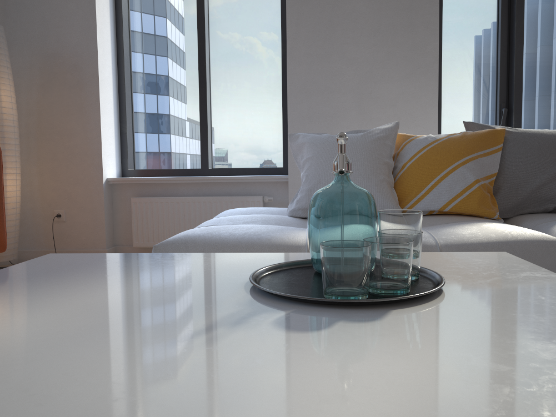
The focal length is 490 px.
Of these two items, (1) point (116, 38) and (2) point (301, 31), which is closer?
(2) point (301, 31)

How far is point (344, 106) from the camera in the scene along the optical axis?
3.30 meters

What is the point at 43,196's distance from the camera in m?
3.49

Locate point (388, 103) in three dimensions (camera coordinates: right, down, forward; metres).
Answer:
(0.74, -0.70, 3.28)

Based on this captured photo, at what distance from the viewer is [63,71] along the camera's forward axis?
3414 mm

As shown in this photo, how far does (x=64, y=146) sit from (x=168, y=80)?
94cm

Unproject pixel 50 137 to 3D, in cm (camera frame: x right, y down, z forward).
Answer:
(-160, -50, 346)

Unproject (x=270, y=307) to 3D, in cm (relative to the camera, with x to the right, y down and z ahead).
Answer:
(-1, 14, 71)

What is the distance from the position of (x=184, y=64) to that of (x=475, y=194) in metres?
2.59

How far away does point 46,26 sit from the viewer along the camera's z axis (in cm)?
340

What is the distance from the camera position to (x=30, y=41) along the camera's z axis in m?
3.41

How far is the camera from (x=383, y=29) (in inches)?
128

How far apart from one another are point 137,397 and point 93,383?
57 millimetres

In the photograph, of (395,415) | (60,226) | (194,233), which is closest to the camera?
(395,415)

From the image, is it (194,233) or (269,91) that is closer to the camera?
(194,233)

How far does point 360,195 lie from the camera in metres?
0.88

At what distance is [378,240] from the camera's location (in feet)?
2.66

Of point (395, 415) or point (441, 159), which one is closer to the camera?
point (395, 415)

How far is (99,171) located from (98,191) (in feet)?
0.47

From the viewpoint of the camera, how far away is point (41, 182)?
137 inches

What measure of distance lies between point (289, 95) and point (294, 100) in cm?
5

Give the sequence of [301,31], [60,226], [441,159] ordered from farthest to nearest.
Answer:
[60,226] > [301,31] > [441,159]

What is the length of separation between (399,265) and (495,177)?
163 cm
